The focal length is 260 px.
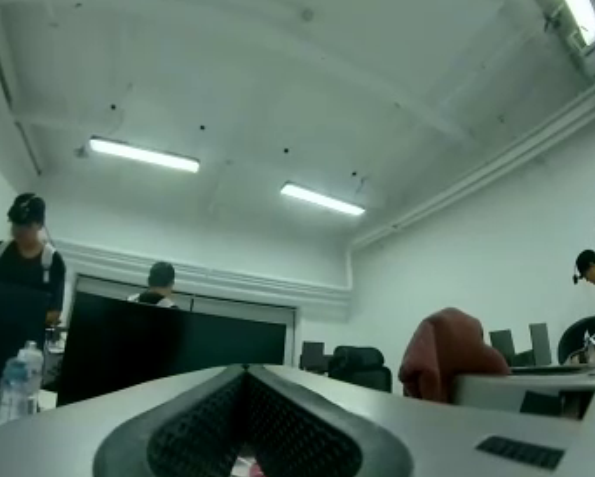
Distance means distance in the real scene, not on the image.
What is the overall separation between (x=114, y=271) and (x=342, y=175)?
3.45 m

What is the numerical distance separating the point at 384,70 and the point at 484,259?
2295 mm

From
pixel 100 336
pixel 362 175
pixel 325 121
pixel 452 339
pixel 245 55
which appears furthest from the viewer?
pixel 362 175

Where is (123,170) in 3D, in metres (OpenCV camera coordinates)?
(-2.436, -0.987, 3.135)

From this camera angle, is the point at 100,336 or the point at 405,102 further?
the point at 405,102

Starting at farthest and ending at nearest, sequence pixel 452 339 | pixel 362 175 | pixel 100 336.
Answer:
pixel 362 175
pixel 100 336
pixel 452 339

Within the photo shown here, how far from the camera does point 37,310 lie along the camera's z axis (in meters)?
0.61

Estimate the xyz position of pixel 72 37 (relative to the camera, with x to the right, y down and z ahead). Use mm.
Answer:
(-1959, -1894, 1490)

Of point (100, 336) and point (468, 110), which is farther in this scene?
point (468, 110)

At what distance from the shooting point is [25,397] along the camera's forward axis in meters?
0.39

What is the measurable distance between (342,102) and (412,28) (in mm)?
969

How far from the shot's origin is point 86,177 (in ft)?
9.97

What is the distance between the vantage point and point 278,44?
1879 millimetres

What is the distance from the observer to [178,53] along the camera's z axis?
1924 mm

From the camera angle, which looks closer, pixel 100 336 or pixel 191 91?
pixel 100 336

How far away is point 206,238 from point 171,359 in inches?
127.25

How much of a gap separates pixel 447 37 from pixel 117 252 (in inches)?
166.40

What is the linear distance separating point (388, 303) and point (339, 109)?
2.78 metres

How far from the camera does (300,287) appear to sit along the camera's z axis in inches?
157.18

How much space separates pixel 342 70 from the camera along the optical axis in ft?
7.04

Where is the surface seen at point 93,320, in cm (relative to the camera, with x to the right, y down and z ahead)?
(-48.6, 20.7, 50.3)

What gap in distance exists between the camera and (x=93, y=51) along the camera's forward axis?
1678 millimetres

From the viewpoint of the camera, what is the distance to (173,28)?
5.613 feet
